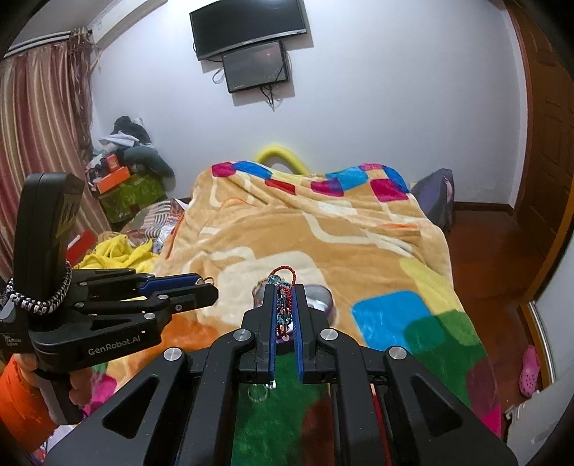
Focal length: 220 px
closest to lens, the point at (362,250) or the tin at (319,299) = the tin at (319,299)
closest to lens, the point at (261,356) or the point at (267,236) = the point at (261,356)
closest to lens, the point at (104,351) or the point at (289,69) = the point at (104,351)
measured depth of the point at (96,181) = 1.262 meters
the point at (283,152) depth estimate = 1.391 meters
